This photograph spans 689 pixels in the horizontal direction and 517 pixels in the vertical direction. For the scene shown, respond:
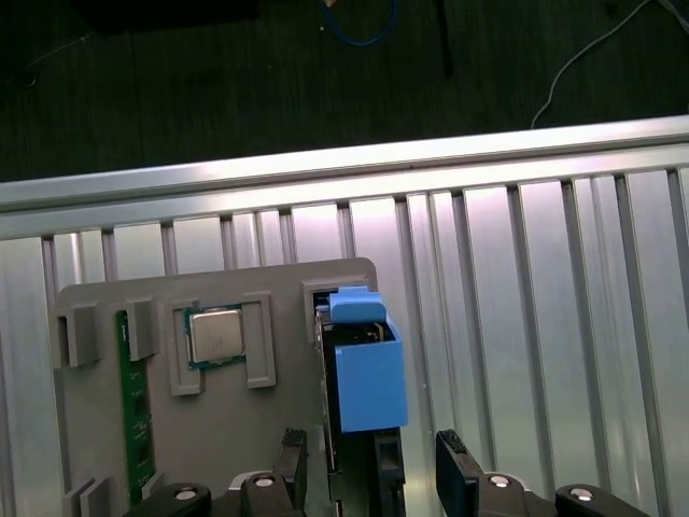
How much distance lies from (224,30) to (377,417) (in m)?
1.234

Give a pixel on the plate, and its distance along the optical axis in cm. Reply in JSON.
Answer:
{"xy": [216, 432], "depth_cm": 27.3}

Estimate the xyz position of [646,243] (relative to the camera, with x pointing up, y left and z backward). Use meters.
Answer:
(0.014, -0.214, -0.298)

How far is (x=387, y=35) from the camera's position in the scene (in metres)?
1.147

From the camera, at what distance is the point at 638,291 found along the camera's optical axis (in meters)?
0.297

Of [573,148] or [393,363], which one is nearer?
[393,363]

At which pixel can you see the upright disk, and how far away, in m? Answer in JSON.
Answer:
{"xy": [366, 377], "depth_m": 0.128}

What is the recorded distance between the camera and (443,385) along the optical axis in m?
0.288

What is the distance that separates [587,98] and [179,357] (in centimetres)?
131.4

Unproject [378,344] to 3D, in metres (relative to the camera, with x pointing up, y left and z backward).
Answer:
(-0.025, -0.010, -0.130)

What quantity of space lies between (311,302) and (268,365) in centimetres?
5.3

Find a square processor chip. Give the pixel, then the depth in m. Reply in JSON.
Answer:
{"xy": [216, 335], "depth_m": 0.266}

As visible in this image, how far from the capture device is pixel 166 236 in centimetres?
28.5

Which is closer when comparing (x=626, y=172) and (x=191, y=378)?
(x=191, y=378)

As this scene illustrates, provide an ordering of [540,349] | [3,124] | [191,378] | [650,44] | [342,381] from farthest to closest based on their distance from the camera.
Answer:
[650,44], [3,124], [540,349], [191,378], [342,381]

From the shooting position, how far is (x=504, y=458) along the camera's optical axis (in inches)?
11.35

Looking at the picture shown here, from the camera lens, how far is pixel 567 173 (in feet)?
0.977

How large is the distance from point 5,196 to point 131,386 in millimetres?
153

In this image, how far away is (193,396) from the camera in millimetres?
273

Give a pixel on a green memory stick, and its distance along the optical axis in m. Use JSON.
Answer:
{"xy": [135, 400], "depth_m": 0.255}

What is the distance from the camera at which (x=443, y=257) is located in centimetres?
29.1
